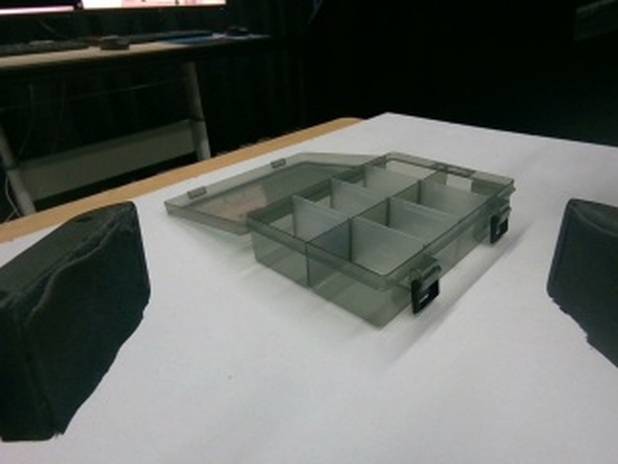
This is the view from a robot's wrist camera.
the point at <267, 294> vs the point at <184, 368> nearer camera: The point at <184, 368>.
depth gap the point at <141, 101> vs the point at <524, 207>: 1.40 m.
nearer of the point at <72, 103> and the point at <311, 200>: The point at <311, 200>.
